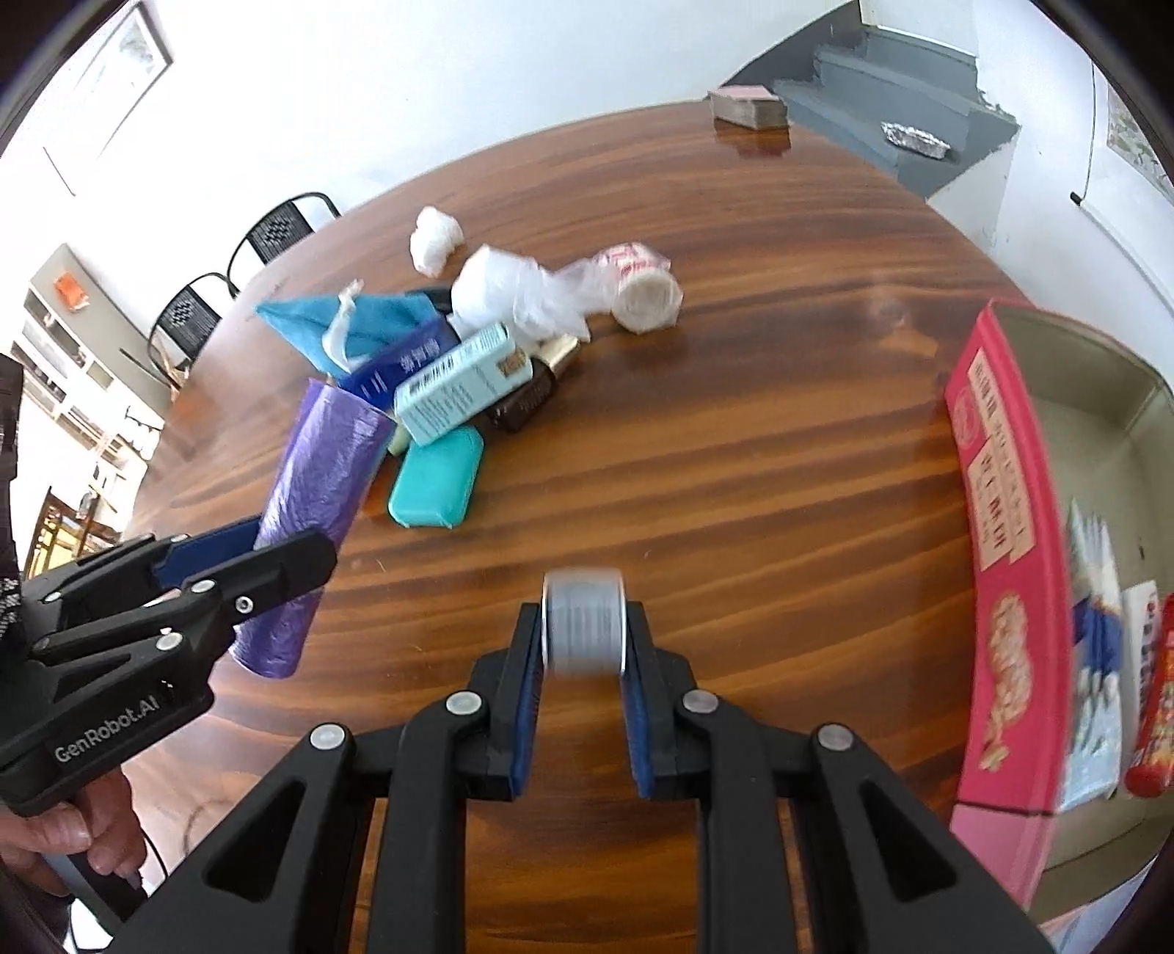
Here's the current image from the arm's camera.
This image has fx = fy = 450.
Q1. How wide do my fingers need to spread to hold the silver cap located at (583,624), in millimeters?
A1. 21

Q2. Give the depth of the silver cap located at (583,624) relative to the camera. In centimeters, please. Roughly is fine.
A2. 11

